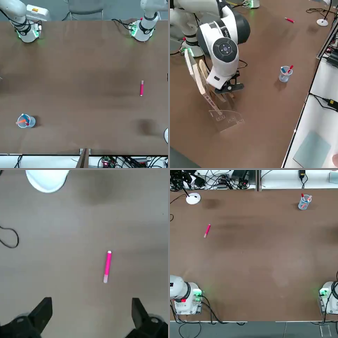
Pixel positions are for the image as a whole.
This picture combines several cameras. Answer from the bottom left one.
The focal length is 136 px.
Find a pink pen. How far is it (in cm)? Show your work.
Location: (107, 266)
Edge pixels: (105, 283), (110, 250)
Apparent span = √((110 − 105)² + (283 − 250)²) = 33 px
Real span ≈ 13.4 cm
Depth = focal length × real span / apparent span = 136 × 13.4 / 33 = 55.2 cm
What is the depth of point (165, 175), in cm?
46.7
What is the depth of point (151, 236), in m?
0.516
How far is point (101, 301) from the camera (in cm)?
58.4
